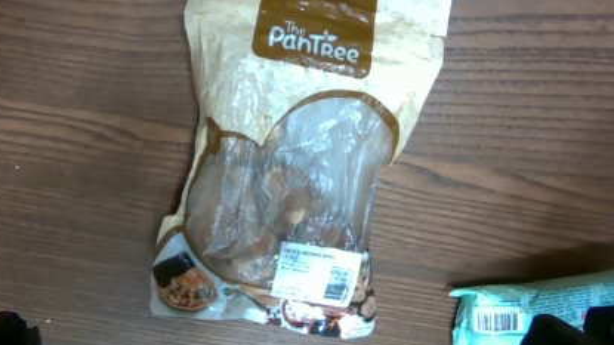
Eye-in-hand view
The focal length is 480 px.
Quick one: in the image, is the white barcode label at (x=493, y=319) right of the brown snack bag at (x=315, y=49) or left of it? Right
In the picture, would the white sticker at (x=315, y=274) be moved right or left to get to the white barcode label? Right
Would you say the white sticker is narrower than 10 cm? Yes
In screen terms, is the white sticker up or down from the brown snack bag at (x=315, y=49)? Down
When the white barcode label is moved to the brown snack bag at (x=315, y=49), is the motion up or down in the image? Up
